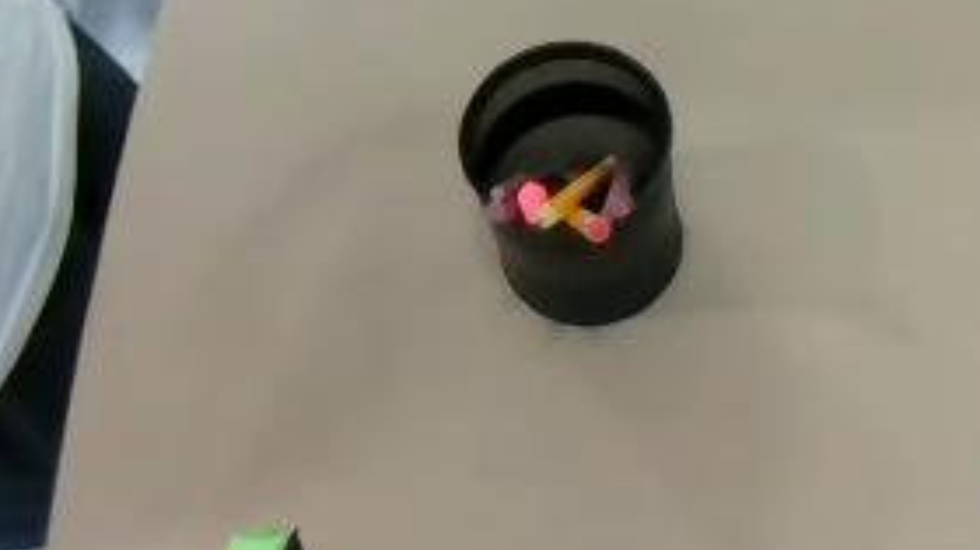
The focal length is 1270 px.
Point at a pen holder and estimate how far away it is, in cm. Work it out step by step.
Location: (561, 106)
Opposite edges: (556, 43), (582, 322)
Apparent size = √((582 - 556)² + (322 - 43)²) = 280 px
Actual size ≈ 11.9 cm
Depth = focal length × actual size / apparent size = 1270 × 11.9 / 280 = 54.0 cm
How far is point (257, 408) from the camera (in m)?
0.54
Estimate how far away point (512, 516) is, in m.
0.51
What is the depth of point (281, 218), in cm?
58.4
